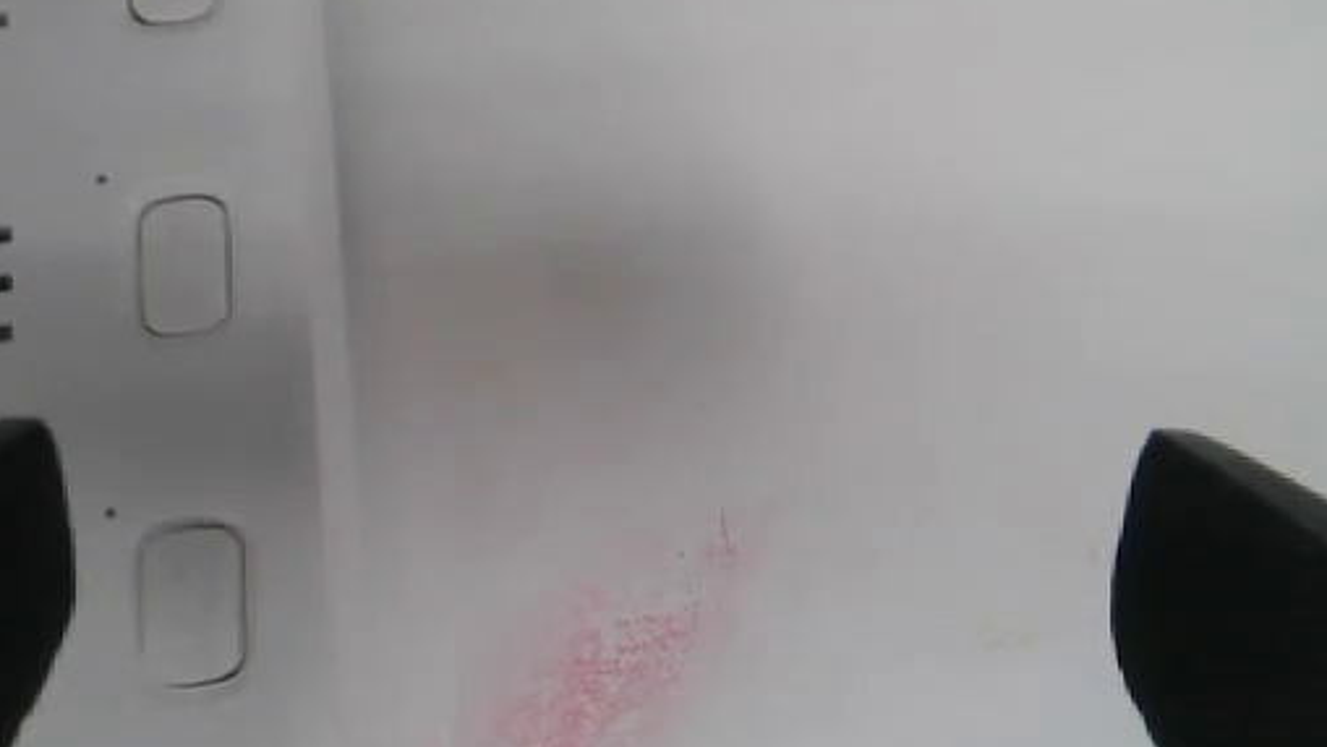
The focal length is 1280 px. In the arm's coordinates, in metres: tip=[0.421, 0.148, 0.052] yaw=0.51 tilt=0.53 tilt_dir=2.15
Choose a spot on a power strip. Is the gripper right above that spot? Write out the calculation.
Power strip: at (43, 184)
Going straight down, the gripper lands at: (594, 534)
Offset right in the picture ~ -0.072 m
Offset up in the picture ~ 0.045 m
Picture right, in the arm's axes = (cos(yaw), sin(yaw)) = (cos(0.51), sin(0.51)) = (0.873, 0.488)
Picture up, in the arm's axes = (-sin(yaw), cos(yaw)) = (-0.488, 0.873)
Move = offset right * picture right + offset up * picture up = -0.072 * (0.873, 0.488) + 0.045 * (-0.488, 0.873) = (-0.085, 0.004) m
Goal = tip + move = (0.421, 0.148) + (-0.085, 0.004) = (0.336, 0.152) m
Distance to move = sqrt((-0.085)**2 + 0.004**2) = 0.085 m
Lined up (within 0.02 m)? 0.085 >= 0.02, so no
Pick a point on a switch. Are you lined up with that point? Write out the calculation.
Switch: at (181, 231)
Going straight down, the gripper lands at: (594, 534)
Offset right in the picture ~ -0.053 m
Offset up in the picture ~ 0.039 m
Picture right, in the arm's axes = (cos(yaw), sin(yaw)) = (cos(0.51), sin(0.51)) = (0.873, 0.488)
Picture up, in the arm's axes = (-sin(yaw), cos(yaw)) = (-0.488, 0.873)
Move = offset right * picture right + offset up * picture up = -0.053 * (0.873, 0.488) + 0.039 * (-0.488, 0.873) = (-0.065, 0.008) m
Goal = tip + move = (0.421, 0.148) + (-0.065, 0.008) = (0.356, 0.156) m
Distance to move = sqrt((-0.065)**2 + 0.008**2) = 0.065 m
Lined up (within 0.02 m)? 0.065 >= 0.02, so no
